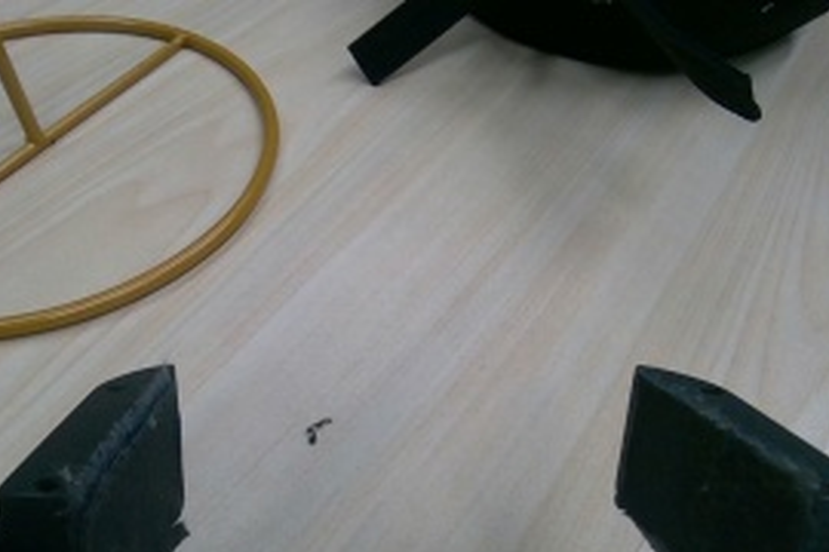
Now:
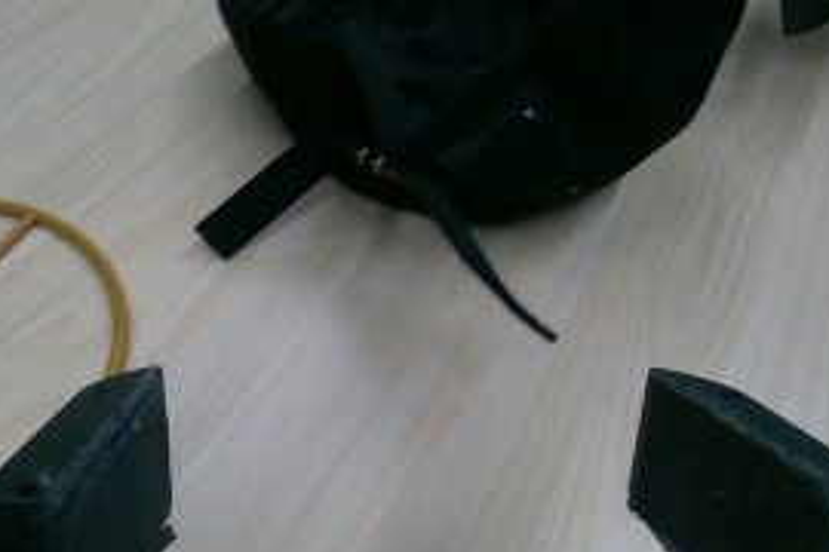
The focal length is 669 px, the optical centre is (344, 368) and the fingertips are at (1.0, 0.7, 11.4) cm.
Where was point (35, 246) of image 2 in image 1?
[183, 64]
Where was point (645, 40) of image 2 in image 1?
out of view
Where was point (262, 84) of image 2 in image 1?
out of view
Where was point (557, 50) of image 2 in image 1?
out of view
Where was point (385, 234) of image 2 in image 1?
[539, 74]
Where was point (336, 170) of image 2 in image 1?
[479, 13]
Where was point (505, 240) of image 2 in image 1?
[666, 88]
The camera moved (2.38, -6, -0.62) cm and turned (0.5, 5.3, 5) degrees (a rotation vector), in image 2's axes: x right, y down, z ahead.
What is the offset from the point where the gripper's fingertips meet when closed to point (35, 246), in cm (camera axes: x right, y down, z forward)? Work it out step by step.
In image 1: (183, 64)
Lens distortion: small
With the camera's turn undone = (183, 64) rotated by (-0.5, -5.3, -5) degrees = (90, 81)
Disparity in y = 81 - 246 = -165 px
Pixels from centre = 81 - 368 = -287 px
Depth = (focal length · move down - pixels from centre · move ahead) / disparity = (669 · (-6) - (-287) · (-0.62)) / (-165) = (-4014 - 177.94) / (-165) = -4191.94 / (-165) = 25.4 cm
Right of the camera = (x - centre x) · depth / focal length = (35 - 344) · 25.4 / 669 = -11.7 cm
Down from the camera = (y - centre y) · depth / focal length = (246 - 368) · 25.4 / 669 = -4.6 cm
Offset = (right, down, depth) - fingertips = (-11.7, -4.6, 25.4) - (1.0, 0.7, 11.4) = (-12.7, -5.3, 14.0) cm
Would closing now pinch that exact spot? no
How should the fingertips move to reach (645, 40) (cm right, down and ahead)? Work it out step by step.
In image 1: out of view, so can't triangulate
Depth ≈ 19.9 cm
Right of the camera ≈ 9.1 cm
Down from the camera ≈ -9.9 cm
Offset = (right, down, depth) - fingertips = (9.1, -9.9, 19.9) - (1.0, 0.7, 11.4) = (8.1, -10.6, 8.5) cm
Would closing now pinch that exact spot? no
